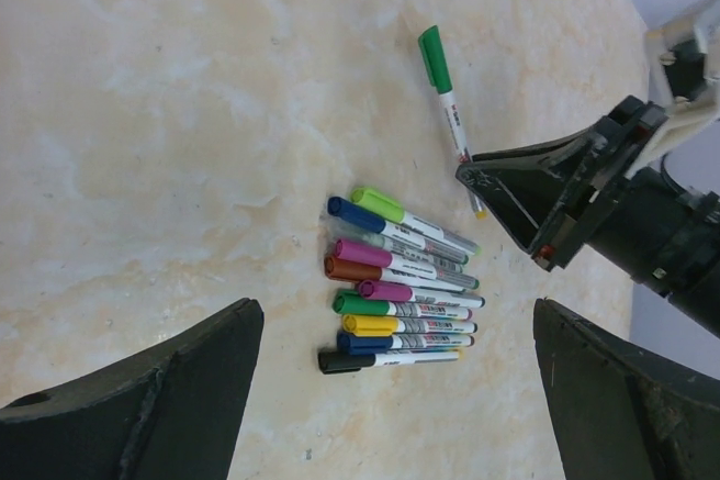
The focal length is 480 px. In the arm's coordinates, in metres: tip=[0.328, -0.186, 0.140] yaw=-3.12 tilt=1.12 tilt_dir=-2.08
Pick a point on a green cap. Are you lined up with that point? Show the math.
Green cap: pixel (430, 45)
Spot straight below the gripper: (213, 292)
Offset right in the picture ≈ 0.146 m
Offset up in the picture ≈ 0.167 m
Picture right, in the arm's axes = (cos(yaw), sin(yaw)) = (cos(-3.12), sin(-3.12)) = (-1.000, -0.022)
Picture up, in the arm's axes = (-sin(yaw), cos(yaw)) = (0.022, -1.000)
Move = offset right × picture right + offset up × picture up = 0.146 × (-1.000, -0.022) + 0.167 × (0.022, -1.000) = (-0.142, -0.170) m
New position = tip + move = (0.328, -0.186) + (-0.142, -0.170) = (0.186, -0.356) m
Distance to move = √((-0.142)² + (-0.170)²) = 0.222 m
Lined up (within 0.02 m)? 0.222 ≥ 0.02, so no
